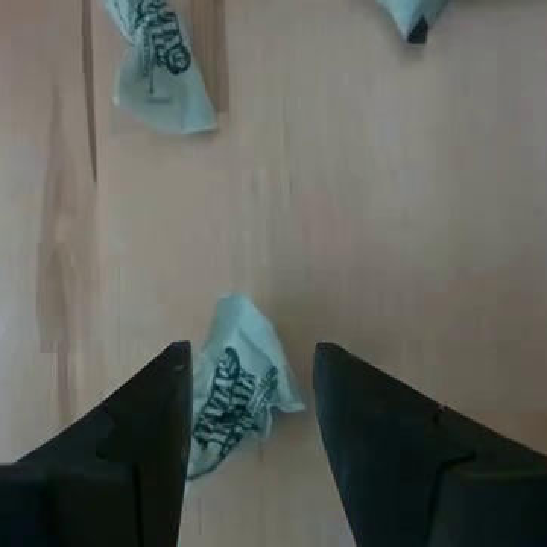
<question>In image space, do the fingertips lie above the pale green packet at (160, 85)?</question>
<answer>No.</answer>
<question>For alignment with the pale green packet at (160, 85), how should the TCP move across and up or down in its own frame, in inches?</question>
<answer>It's 0.9 in left and 2.3 in up in the gripper's frame.</answer>
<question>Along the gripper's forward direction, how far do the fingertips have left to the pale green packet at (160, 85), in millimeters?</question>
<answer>Approx. 46 mm.</answer>
